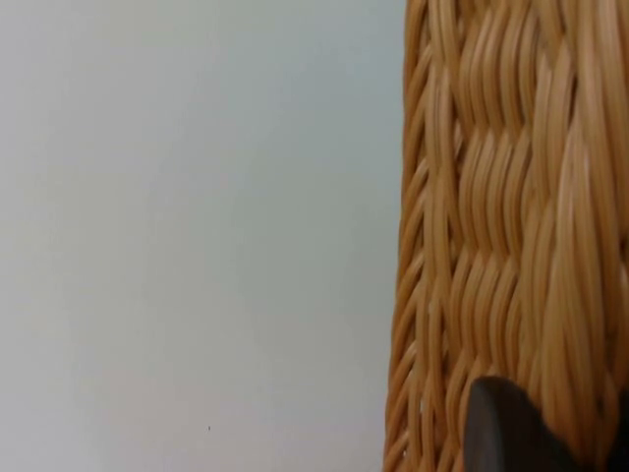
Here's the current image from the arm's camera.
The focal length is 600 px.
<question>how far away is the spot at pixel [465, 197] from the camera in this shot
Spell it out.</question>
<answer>Twelve centimetres.</answer>
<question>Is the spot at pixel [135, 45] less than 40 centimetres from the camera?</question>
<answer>Yes.</answer>
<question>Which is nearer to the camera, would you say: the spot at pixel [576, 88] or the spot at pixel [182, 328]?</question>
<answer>The spot at pixel [576, 88].</answer>
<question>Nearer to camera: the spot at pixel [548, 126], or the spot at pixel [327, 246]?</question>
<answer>The spot at pixel [548, 126].</answer>
